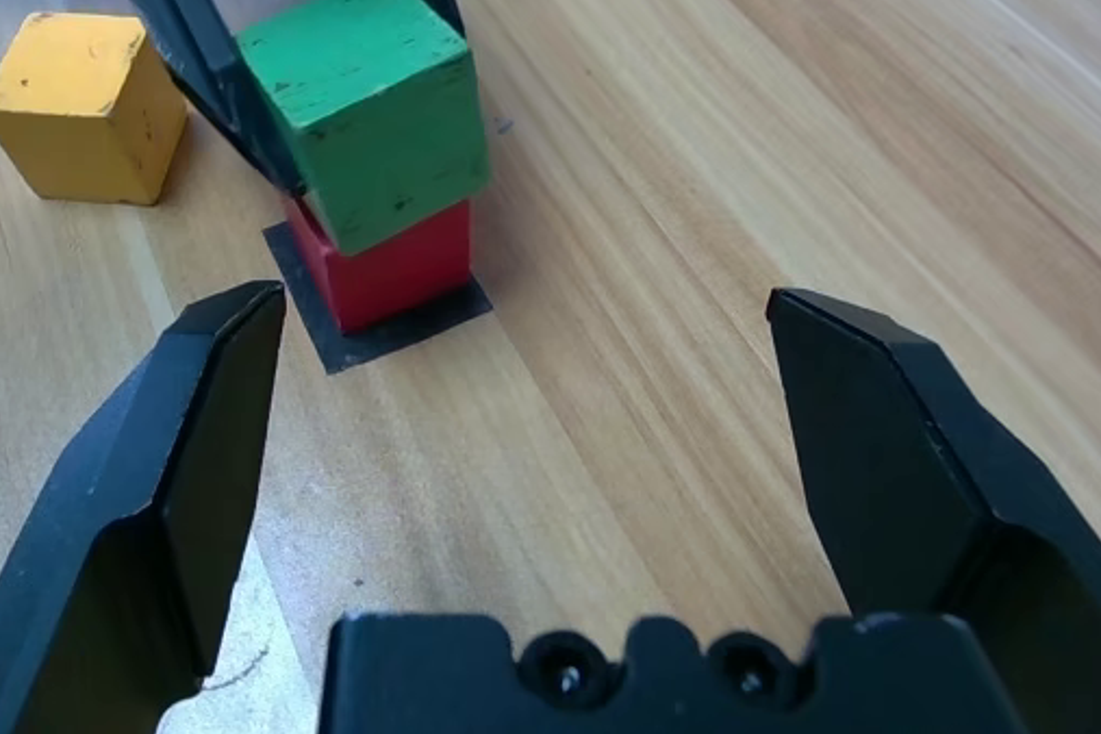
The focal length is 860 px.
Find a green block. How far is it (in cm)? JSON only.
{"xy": [368, 79], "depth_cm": 17.2}
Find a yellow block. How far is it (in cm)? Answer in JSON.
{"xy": [83, 105], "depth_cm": 23.2}
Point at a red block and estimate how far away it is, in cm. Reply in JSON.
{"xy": [368, 285], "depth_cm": 22.3}
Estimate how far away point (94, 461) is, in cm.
8.3
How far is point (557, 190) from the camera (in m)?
0.27
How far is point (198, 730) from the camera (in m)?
0.18
